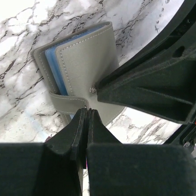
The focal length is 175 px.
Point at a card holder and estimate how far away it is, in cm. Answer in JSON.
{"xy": [86, 62], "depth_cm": 15.6}
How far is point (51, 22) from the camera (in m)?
0.153
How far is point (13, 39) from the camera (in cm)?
14.1
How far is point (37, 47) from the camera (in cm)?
15.4
